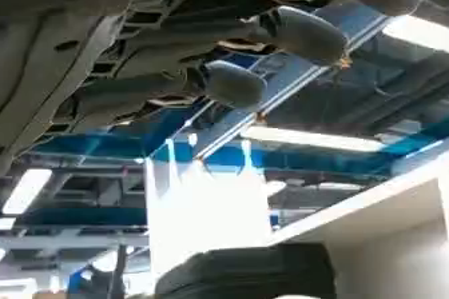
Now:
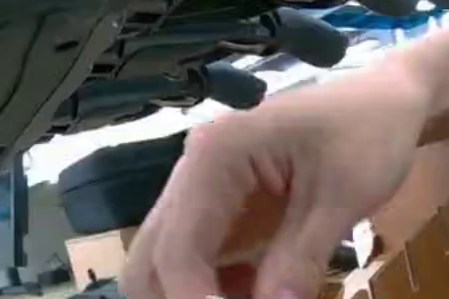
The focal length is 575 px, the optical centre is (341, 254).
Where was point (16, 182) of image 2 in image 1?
[114, 292]
